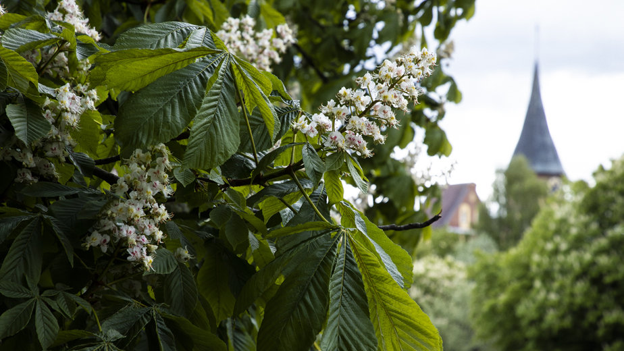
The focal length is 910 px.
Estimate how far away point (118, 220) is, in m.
1.176
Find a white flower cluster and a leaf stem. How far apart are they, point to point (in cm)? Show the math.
White flower cluster: pixel (369, 103), depth ≈ 124.5 cm
Leaf stem: pixel (247, 122), depth ≈ 118.0 cm
Difference in the image plane ≈ 16.5 cm
Depth difference = 124.5 − 118.0 = 6.5 cm
Distance = √(difference in the image plane² + depth difference²) = √(16.5² + 6.5²) = 17.7 cm
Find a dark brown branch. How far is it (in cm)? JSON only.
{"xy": [261, 176], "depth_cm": 124.4}
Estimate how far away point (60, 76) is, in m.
1.414
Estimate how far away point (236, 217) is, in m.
1.244
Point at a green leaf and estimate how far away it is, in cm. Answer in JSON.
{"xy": [142, 66], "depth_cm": 113.0}
